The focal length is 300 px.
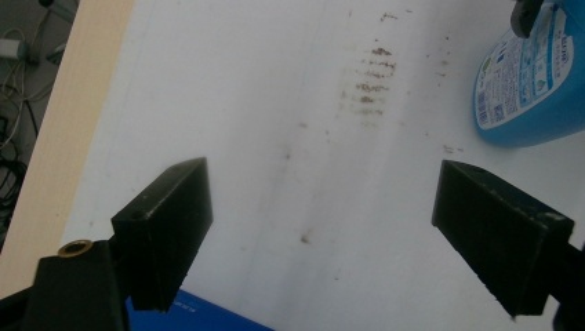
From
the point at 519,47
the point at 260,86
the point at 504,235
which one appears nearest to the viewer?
the point at 504,235

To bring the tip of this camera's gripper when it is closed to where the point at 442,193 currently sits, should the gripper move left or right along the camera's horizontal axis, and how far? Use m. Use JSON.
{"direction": "right", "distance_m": 0.040}

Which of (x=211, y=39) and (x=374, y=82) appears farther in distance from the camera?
(x=211, y=39)

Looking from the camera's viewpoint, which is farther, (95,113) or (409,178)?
(95,113)

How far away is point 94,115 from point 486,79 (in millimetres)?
387

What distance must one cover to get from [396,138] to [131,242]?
0.23 metres

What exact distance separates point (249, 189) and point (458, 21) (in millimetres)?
236

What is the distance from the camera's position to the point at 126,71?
31.5 cm

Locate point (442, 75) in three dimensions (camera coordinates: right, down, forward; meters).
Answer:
(0.128, -0.078, 0.256)

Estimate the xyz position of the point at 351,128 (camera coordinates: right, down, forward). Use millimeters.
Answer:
(52, -33, 266)

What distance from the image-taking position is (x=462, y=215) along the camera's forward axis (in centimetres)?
8.8

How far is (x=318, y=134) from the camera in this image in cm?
27.1

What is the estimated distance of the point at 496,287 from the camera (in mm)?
75

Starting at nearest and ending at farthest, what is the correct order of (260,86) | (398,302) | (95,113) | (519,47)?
(519,47) → (398,302) → (260,86) → (95,113)

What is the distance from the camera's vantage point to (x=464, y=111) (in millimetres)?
250

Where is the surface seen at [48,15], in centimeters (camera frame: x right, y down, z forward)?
(-104.2, -64.0, 127.1)

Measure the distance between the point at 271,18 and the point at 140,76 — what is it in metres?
0.15

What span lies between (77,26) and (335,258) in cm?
39.7

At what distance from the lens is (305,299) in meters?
0.26

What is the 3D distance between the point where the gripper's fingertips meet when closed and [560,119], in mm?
147

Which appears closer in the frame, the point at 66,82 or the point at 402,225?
the point at 402,225

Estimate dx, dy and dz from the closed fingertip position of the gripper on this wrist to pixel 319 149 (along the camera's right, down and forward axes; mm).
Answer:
(14, -22, 156)

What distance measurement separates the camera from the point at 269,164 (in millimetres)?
276

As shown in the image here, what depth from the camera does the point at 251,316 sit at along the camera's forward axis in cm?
26.7

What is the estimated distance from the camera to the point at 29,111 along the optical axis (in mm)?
1262

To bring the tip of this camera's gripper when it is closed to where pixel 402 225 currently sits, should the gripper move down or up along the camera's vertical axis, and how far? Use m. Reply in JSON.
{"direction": "down", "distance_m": 0.043}

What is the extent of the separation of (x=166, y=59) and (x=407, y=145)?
25.1cm
